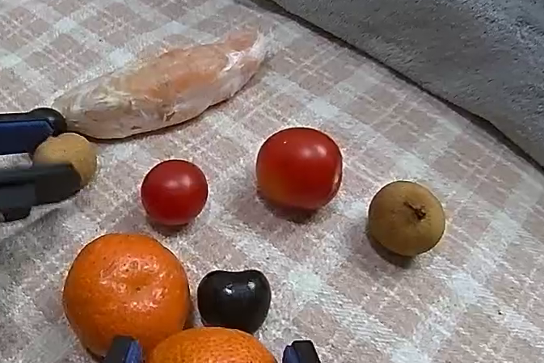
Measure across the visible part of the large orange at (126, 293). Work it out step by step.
Physical size ≈ 3.9 cm
Edges: (63, 296), (189, 291)
Size in the image = √((189 − 63)² + (296 − 291)²) = 126 px
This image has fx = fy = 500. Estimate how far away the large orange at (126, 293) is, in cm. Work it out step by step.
Depth = focal length × physical size / size in the image = 500 × 3.9 / 126 = 15.5 cm
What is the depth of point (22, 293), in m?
0.178
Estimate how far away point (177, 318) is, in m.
0.152
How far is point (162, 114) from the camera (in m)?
0.208
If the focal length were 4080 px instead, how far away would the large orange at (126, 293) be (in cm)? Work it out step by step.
Depth = focal length × physical size / size in the image = 4080 × 3.9 / 126 = 126.3 cm
